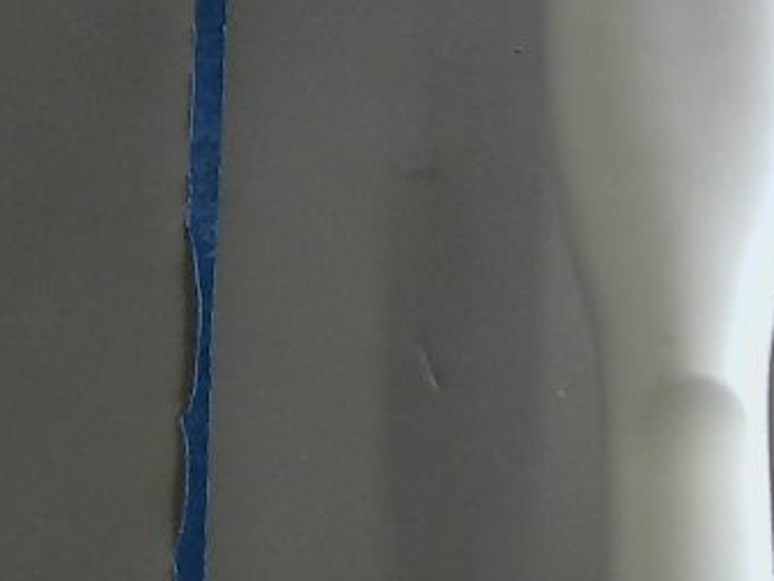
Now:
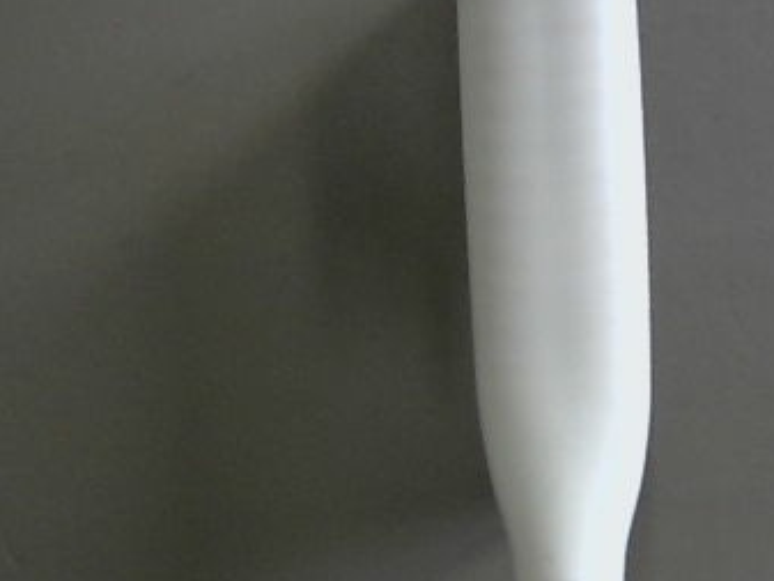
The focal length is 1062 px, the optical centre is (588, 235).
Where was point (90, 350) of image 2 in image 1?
[522, 221]
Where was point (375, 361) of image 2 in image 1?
hidden
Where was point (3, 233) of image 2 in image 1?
[457, 117]
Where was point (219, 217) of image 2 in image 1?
hidden
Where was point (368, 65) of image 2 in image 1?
hidden
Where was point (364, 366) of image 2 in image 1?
hidden
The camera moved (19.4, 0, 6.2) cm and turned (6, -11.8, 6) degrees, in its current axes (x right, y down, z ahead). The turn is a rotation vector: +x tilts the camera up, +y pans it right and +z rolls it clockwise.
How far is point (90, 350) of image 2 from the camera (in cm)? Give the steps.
Same point in image 1: (522, 221)
Lens distortion: small
With the camera's turn undone = (522, 221) rotated by (-6, 11.8, -6) degrees = (747, 329)
Disparity in x = 747 - 90 = 657 px
Pixels from centre = 747 - 588 = 159 px
Depth = (focal length * move right - pixels from centre * move ahead) / disparity = (1062 * 19.4 - 159 * 6.2) / 657 = (20602.8 - 985.8) / 657 = 19617 / 657 = 29.9 cm
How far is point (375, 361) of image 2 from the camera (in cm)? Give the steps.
Same point in image 1: hidden, so can't triangulate
Depth by eye ~ 29.3 cm
